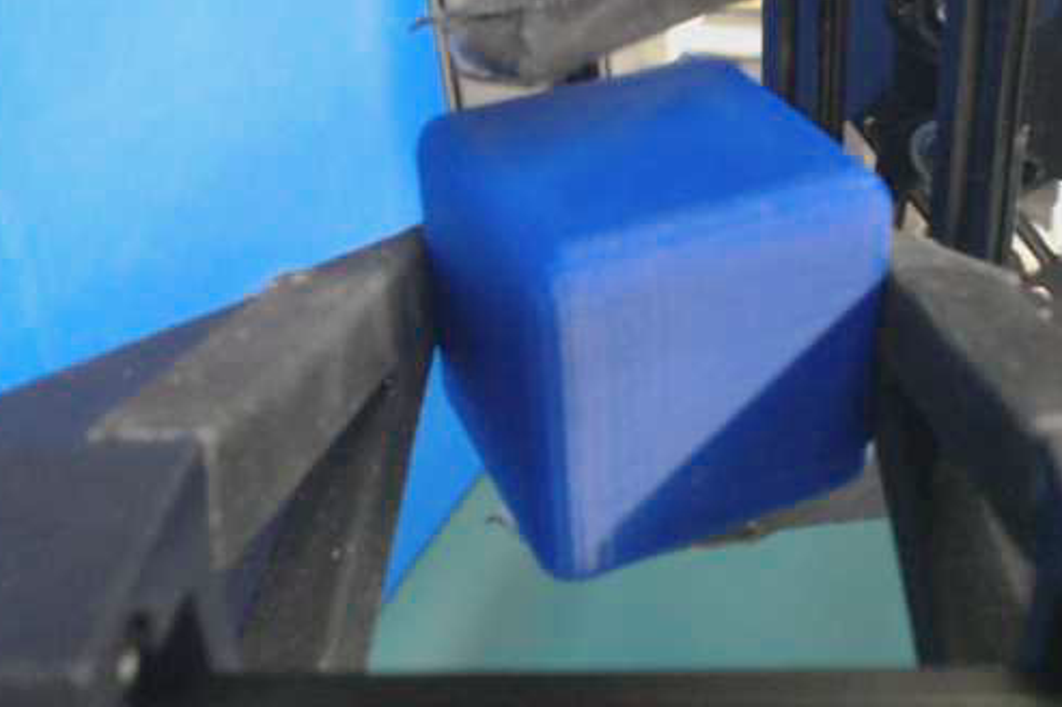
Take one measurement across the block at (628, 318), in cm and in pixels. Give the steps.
Real size ≈ 4.9 cm
Edge pixels: (445, 364), (888, 255)
Size in pixels = √((888 - 445)² + (364 - 255)²) = 456 px
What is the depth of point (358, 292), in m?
0.129
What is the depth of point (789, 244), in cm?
13.0
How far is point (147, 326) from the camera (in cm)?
46.4
